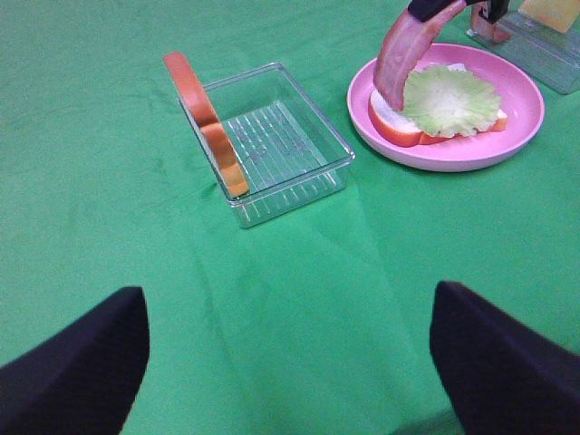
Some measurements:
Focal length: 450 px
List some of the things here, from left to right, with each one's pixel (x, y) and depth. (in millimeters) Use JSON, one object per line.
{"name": "clear plastic container", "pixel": [290, 157], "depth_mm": 506}
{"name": "bread slice", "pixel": [401, 130], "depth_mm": 485}
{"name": "green lettuce leaf", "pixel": [443, 101], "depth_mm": 507}
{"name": "pink plate", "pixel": [522, 101], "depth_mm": 511}
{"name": "clear plastic container", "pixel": [551, 56], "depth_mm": 586}

